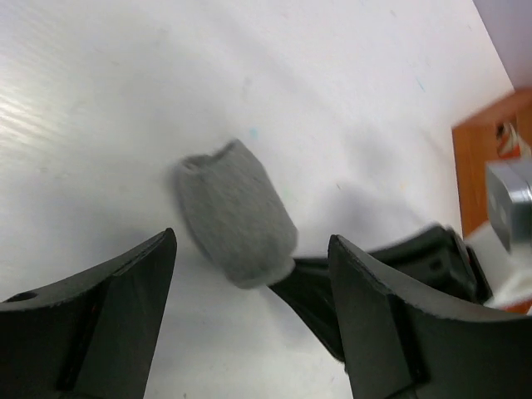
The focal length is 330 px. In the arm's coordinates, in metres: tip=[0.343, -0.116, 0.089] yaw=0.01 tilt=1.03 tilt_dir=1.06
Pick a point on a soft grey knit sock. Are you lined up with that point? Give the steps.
Soft grey knit sock: pixel (235, 215)
Where the gripper would land if lowered vertically: (184, 225)
Error right in the picture ≈ 0.015 m
Error up in the picture ≈ 0.008 m
Picture right, in the arm's axes = (cos(yaw), sin(yaw)) = (cos(0.01), sin(0.01)) = (1.000, 0.010)
Picture up, in the arm's axes = (-sin(yaw), cos(yaw)) = (-0.010, 1.000)
Move = error right · picture right + error up · picture up = 0.015 · (1.000, 0.010) + 0.008 · (-0.010, 1.000) = (0.015, 0.008) m
Goal = tip + move = (0.343, -0.116) + (0.015, 0.008) = (0.358, -0.108) m
Distance to move = √(0.015² + 0.008²) = 0.017 m
Lined up (within 0.02 m)? 0.017 < 0.02, so yes
